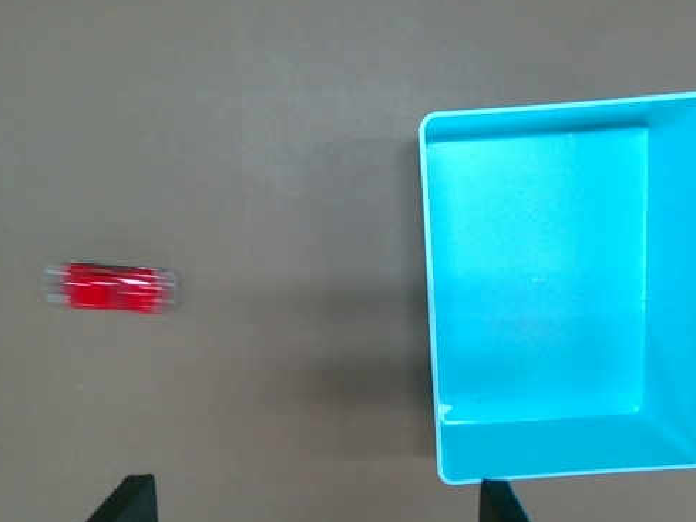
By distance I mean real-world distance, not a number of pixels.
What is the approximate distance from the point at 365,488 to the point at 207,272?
286 mm

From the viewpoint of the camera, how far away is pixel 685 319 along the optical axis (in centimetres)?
48.9

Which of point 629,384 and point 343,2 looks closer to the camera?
point 343,2

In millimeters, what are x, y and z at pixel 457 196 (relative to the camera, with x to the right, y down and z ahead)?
(107, -62, 543)

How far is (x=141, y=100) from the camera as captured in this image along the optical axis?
0.541 meters

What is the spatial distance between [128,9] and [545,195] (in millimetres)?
435

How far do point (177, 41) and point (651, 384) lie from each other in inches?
22.71

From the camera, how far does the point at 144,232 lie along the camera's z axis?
0.557 meters

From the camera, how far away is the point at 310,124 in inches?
21.22

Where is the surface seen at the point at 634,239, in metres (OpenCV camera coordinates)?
(0.285, -0.021, 0.542)

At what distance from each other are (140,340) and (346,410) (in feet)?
0.744

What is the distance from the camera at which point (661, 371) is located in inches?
20.84

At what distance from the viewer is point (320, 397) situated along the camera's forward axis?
0.572 m

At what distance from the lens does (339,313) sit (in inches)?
22.07

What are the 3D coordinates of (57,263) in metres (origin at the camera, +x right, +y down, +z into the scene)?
(-0.295, 0.003, 0.563)

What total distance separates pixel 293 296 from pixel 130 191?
0.630 ft

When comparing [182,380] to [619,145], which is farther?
[182,380]

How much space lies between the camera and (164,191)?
551 mm

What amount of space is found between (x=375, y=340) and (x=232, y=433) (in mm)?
183

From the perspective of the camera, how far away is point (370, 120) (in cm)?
53.7

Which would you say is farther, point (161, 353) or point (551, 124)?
point (161, 353)
